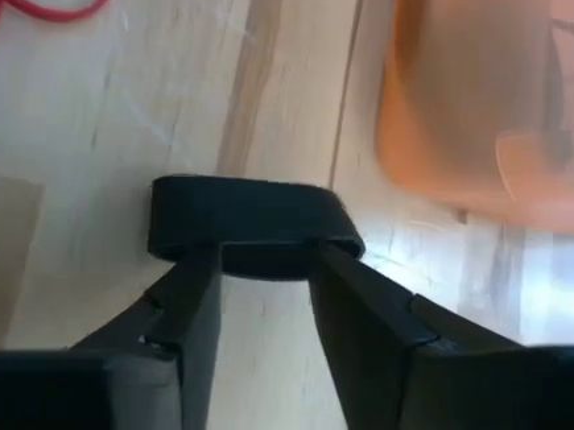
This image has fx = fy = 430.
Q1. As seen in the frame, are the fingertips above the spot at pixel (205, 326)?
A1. Yes.

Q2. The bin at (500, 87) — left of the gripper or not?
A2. no

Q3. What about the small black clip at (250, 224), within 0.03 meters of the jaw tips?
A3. yes

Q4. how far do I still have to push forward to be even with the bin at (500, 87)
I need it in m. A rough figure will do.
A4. Estimated 0.03 meters.

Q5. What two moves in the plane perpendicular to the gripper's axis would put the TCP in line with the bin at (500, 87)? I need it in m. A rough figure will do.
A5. Shift 0.07 meters to the right and 0.04 meters up.

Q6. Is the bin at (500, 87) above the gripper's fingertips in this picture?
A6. Yes.

